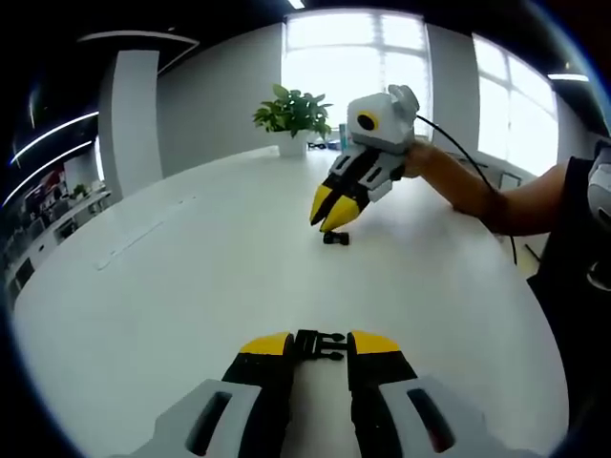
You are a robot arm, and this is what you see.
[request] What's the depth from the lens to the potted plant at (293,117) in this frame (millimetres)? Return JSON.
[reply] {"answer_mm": 756}
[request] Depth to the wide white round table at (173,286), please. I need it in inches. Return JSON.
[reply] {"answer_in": 6.6}
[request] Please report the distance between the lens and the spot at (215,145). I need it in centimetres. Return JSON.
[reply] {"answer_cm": 229.4}
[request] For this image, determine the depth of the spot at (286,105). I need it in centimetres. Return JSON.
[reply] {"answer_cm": 75.9}
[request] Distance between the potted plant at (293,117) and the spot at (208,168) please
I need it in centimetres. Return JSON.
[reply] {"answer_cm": 44.7}
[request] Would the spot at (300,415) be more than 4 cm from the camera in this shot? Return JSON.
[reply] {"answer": true}
